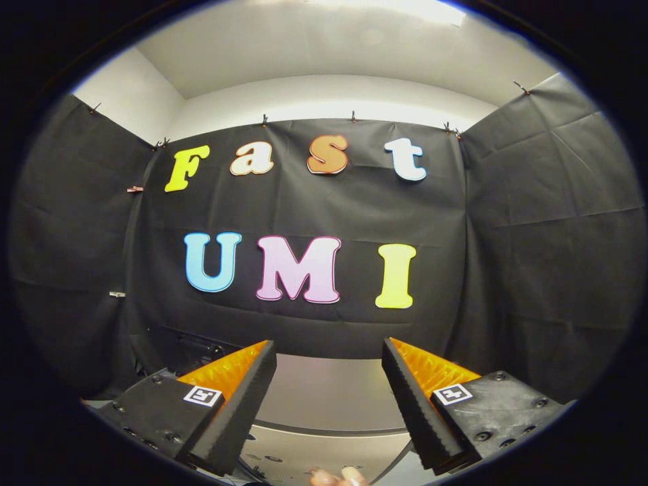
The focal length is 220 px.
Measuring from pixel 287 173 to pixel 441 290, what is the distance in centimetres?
93.3

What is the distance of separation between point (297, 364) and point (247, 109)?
168.7cm

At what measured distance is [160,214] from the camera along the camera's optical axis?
1.00 meters

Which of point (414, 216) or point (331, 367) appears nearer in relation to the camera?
point (331, 367)

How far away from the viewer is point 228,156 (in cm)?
105.3

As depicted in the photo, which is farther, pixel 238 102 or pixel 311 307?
pixel 238 102

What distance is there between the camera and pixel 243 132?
1091 millimetres

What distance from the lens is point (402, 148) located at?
95.7cm

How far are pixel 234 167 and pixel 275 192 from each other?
0.31 meters

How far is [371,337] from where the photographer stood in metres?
0.82

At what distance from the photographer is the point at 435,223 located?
90.3 cm

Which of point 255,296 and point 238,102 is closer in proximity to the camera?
point 255,296

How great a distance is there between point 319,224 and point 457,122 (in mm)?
1236

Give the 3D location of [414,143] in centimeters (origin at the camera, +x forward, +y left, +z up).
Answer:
(96.4, -45.6, 59.4)

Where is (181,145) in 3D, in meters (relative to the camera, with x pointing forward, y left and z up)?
(1.121, 0.960, 0.763)

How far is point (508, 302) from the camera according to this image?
0.59 meters

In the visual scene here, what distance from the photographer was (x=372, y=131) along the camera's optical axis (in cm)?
99.4
